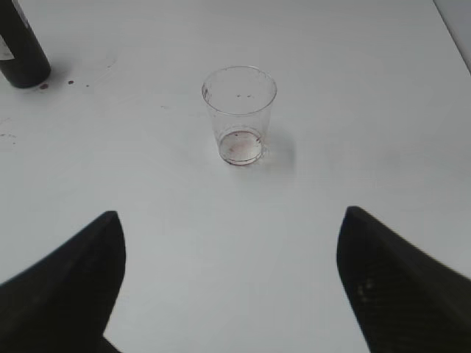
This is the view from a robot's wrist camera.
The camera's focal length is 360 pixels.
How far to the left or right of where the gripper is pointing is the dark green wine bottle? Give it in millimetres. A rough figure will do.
Maybe 253 mm left.
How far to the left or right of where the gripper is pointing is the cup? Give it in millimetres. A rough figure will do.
Maybe 12 mm right.
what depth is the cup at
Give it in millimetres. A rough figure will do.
Looks like 396 mm.
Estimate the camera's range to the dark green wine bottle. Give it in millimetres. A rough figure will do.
455 mm.
